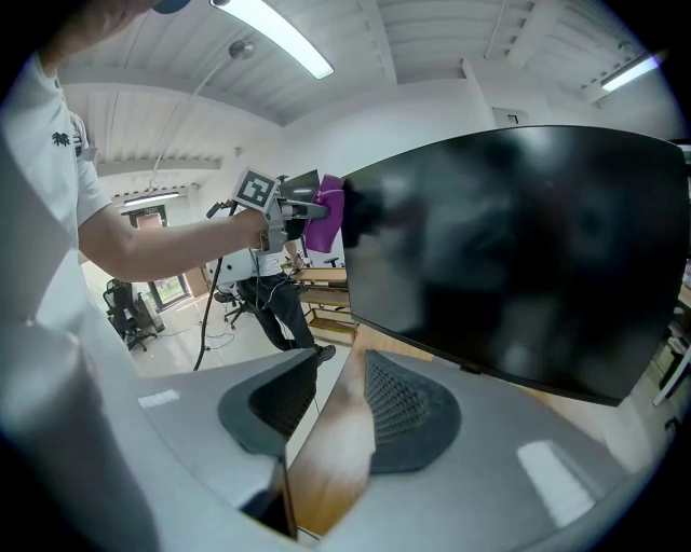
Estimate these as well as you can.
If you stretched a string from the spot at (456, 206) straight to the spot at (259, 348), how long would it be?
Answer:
The distance from the spot at (456, 206) to the spot at (259, 348) is 1.715 m.
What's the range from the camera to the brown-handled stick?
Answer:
I can't spot any brown-handled stick.
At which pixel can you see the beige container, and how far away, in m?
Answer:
This image doesn't seem to have a beige container in it.
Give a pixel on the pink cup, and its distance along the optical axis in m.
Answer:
I'd need a view that shows the pink cup, and this one doesn't.
